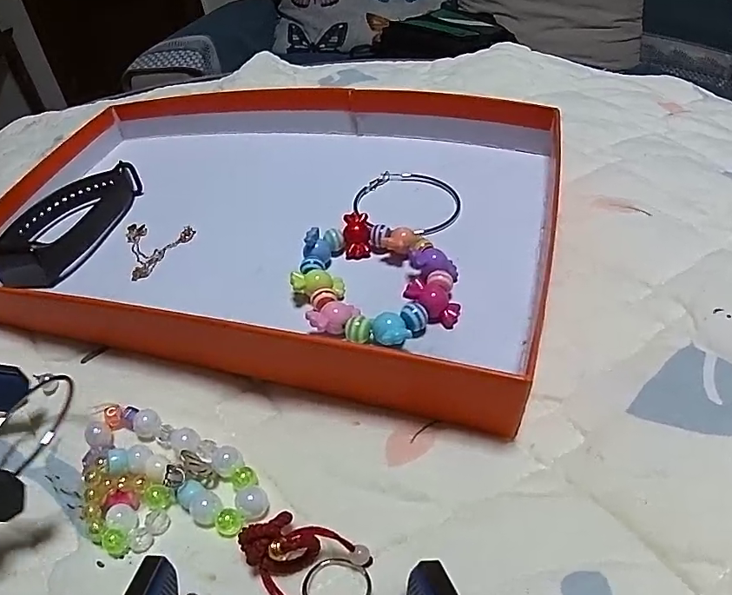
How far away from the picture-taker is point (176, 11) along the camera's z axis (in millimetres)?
1965

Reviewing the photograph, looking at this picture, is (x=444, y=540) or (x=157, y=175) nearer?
(x=444, y=540)

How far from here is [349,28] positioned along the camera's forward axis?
1.570 m

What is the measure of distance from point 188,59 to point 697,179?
4.316ft

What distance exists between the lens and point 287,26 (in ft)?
5.369

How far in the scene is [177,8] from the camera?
1.953m

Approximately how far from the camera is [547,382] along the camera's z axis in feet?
0.550

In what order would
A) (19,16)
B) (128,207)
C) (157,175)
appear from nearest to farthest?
(128,207) < (157,175) < (19,16)

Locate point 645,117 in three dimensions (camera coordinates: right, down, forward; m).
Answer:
(0.192, -0.134, 0.319)

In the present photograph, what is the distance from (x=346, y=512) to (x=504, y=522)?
4.5 cm

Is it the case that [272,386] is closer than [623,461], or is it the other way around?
[623,461]

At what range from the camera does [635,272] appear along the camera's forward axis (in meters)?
0.203

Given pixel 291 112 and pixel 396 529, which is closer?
pixel 396 529

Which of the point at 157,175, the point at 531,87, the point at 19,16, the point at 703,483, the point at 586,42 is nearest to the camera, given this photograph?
the point at 703,483

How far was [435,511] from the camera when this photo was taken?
138mm

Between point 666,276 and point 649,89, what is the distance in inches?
9.82

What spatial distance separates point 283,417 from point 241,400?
0.017 metres

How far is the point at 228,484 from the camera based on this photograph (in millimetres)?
147

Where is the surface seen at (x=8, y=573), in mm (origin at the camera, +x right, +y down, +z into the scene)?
(-116, 84, 127)

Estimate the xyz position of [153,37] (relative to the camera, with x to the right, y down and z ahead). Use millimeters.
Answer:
(-869, -1217, 2059)

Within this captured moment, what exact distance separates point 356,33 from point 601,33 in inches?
30.28

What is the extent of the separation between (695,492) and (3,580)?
8.63 inches

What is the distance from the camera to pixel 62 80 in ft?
7.236
